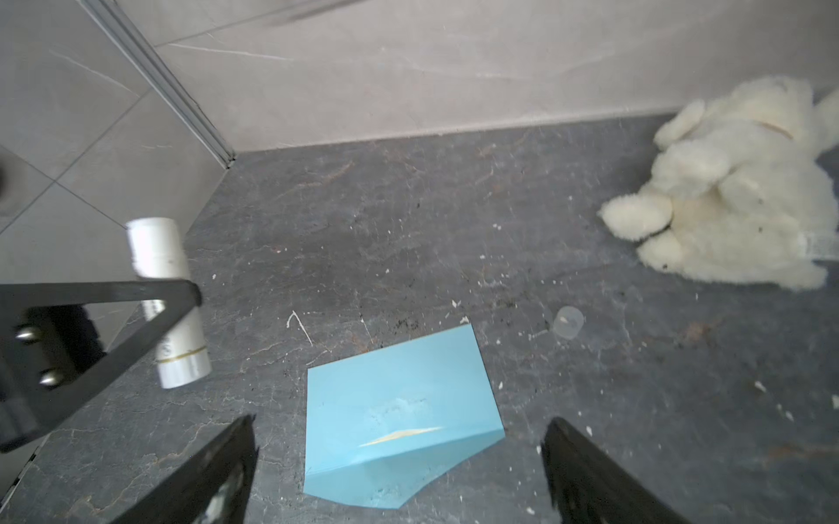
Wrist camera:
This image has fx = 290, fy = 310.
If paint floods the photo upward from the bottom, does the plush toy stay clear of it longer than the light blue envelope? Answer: Yes.
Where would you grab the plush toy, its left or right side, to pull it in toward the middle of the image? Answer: Left.
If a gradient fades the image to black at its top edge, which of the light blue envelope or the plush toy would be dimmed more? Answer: The plush toy.
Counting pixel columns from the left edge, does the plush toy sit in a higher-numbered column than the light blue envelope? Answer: Yes.
